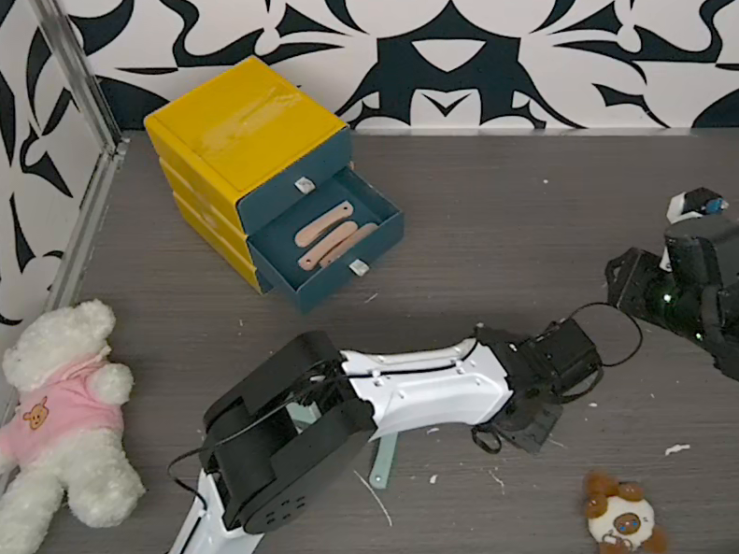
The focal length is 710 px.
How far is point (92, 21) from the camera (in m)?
1.102
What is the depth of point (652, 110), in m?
1.248
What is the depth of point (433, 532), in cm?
83.5
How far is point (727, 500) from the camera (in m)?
0.847
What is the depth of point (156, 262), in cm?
106.3
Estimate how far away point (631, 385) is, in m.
0.751
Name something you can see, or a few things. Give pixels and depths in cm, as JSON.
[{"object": "top teal drawer", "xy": [323, 166], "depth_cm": 90.7}, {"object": "white teddy bear pink shirt", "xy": [35, 333], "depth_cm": 88.1}, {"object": "brown white plush puppy", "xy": [621, 515], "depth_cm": 80.2}, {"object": "yellow drawer cabinet", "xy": [233, 133], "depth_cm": 93.3}]
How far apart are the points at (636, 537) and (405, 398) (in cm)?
41.9
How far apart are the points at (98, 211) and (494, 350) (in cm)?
79.6
